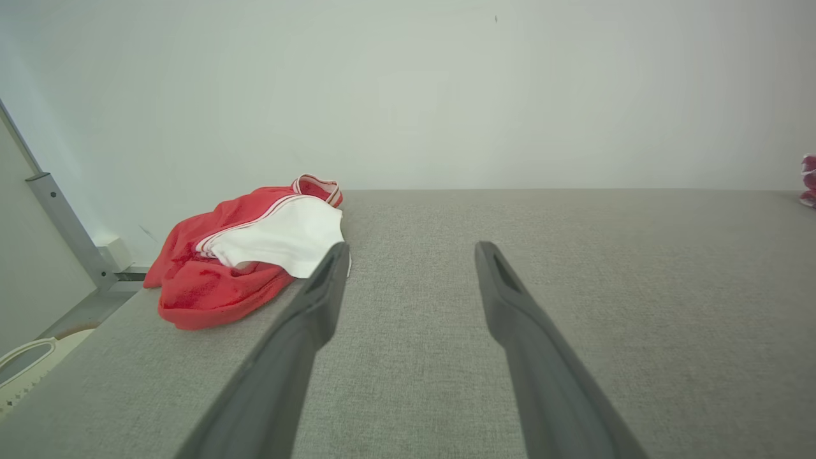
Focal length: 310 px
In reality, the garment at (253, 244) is 17 centimetres wide.
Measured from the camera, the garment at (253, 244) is 27 centimetres away.
